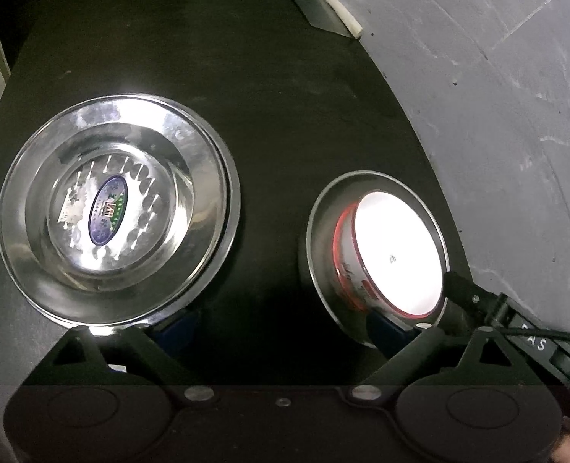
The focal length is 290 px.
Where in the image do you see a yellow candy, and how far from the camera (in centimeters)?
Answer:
I can't see the yellow candy here.
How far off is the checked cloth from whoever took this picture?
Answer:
I don't see a checked cloth.
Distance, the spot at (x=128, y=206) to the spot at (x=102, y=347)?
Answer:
Approx. 12.2 centimeters
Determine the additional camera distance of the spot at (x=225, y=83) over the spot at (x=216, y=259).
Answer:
Approx. 8.6 centimeters
